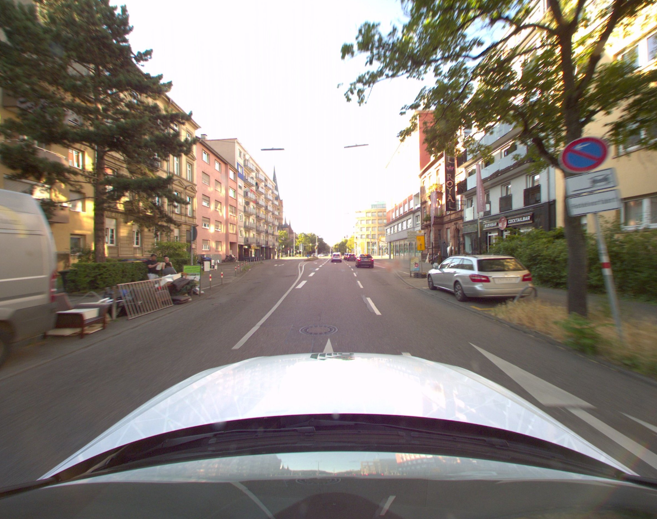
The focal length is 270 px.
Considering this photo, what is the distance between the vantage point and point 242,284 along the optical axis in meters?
15.2

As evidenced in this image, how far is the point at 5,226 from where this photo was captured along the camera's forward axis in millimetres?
3949

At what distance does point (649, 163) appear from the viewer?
31.0ft

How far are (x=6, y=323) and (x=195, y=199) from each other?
100ft

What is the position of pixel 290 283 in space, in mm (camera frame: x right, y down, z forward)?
(-2002, 1242, 14101)

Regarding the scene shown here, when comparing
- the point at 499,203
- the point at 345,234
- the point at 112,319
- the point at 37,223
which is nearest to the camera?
the point at 37,223

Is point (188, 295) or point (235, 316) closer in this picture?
point (235, 316)

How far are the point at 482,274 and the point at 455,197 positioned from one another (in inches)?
847

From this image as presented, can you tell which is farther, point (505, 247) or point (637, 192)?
point (505, 247)

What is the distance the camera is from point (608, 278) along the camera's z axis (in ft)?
28.4

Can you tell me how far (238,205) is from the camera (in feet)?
151

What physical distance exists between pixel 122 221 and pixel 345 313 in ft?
72.3

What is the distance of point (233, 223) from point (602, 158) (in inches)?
1729

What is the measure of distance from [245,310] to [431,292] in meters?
7.22

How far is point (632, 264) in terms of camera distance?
7921 millimetres

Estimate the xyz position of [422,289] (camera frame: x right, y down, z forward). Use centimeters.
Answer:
(412, 128, 1181)

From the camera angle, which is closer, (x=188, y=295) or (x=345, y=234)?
(x=188, y=295)

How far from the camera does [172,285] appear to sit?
9684 mm

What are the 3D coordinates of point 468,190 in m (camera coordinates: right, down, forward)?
(12.93, -6.36, 24.51)

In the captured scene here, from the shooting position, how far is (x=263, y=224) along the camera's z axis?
59918 millimetres

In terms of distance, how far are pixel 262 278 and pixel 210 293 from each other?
6726mm

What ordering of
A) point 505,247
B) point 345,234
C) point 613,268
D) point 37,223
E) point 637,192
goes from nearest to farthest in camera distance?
1. point 37,223
2. point 613,268
3. point 637,192
4. point 505,247
5. point 345,234

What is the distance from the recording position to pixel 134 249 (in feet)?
72.9
